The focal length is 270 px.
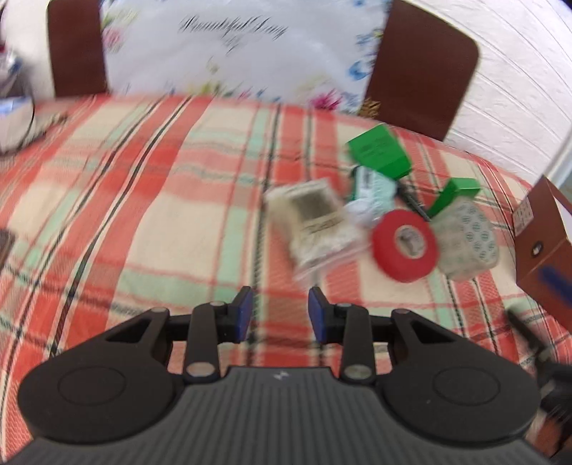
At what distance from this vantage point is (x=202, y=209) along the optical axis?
234mm

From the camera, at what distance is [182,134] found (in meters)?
0.302

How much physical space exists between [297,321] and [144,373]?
0.141 metres

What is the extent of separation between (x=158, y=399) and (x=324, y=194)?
21.0cm

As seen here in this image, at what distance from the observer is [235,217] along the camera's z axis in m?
0.235

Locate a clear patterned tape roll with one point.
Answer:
(467,243)

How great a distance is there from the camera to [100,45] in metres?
0.303

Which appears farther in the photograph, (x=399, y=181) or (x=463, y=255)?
(x=399, y=181)

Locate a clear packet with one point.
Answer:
(315, 223)

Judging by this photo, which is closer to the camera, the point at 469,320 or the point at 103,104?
the point at 469,320

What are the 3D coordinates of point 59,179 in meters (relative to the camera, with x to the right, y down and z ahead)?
(-0.255, -0.059, 0.228)

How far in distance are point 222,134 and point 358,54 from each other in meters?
0.255

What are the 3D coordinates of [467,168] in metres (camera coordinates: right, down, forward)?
(0.335, -0.110, 0.378)

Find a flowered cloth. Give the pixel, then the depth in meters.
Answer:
(228, 43), 0.335 meters

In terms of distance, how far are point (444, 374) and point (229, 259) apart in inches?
6.98

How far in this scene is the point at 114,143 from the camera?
27.8cm

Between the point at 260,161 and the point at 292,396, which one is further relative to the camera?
the point at 260,161

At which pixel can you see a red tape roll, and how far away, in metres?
[404, 244], 0.227 metres

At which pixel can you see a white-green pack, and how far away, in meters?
(371, 189), 0.259 meters

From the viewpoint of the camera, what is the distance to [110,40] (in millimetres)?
299

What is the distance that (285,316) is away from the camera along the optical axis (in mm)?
186

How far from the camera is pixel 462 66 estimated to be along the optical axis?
12.72 inches
